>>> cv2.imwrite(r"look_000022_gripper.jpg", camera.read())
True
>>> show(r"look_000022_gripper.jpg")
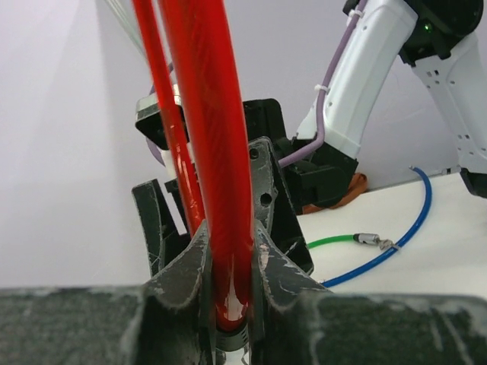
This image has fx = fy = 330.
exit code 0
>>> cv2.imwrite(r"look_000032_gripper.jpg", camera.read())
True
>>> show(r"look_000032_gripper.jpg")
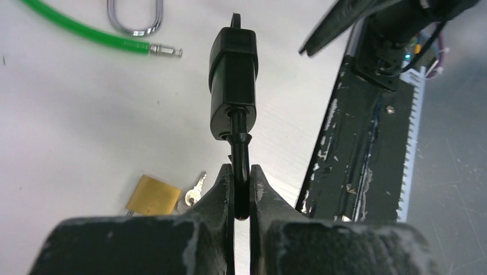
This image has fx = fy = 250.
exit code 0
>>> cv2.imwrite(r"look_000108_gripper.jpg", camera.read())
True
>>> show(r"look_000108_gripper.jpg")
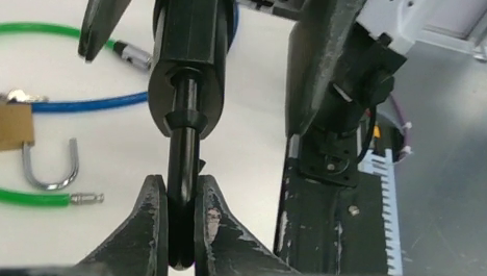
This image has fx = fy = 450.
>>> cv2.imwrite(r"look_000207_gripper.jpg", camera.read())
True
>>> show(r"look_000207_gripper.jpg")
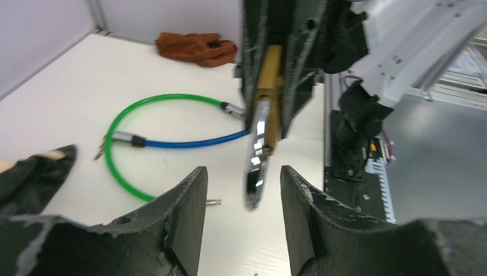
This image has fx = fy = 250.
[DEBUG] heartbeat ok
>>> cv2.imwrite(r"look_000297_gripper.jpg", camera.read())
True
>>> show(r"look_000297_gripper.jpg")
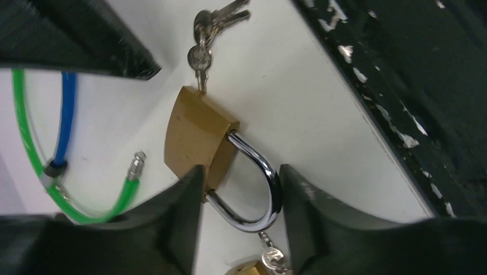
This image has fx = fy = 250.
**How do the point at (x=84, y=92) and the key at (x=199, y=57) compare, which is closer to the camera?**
key at (x=199, y=57)

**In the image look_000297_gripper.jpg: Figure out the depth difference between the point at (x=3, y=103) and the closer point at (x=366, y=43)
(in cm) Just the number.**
36.9

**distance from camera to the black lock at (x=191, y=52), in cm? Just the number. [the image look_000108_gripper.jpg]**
13.1

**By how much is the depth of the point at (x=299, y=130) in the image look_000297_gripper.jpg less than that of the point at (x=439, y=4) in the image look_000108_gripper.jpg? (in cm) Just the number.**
31.3

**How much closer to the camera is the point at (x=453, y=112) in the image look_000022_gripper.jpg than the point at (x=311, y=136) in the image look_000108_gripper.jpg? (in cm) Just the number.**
12.1

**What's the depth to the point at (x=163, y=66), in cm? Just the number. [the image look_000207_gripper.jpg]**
67.4

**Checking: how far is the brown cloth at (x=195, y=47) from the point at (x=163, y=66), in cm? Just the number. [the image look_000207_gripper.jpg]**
10.1

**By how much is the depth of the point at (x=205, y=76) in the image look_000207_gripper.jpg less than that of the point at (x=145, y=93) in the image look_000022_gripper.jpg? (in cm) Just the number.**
34.7

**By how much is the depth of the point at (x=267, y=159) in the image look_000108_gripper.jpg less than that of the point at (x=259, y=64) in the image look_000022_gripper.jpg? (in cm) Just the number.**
37.1

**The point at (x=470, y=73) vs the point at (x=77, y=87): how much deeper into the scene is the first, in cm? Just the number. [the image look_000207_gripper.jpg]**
22.4

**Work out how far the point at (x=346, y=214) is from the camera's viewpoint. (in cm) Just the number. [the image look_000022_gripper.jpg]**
85.1

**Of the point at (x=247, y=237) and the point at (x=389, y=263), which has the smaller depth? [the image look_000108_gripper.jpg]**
point at (x=247, y=237)

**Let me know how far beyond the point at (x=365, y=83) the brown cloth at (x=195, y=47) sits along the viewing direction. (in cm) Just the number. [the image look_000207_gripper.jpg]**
24.7

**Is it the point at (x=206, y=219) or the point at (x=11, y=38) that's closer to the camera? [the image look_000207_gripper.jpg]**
point at (x=206, y=219)

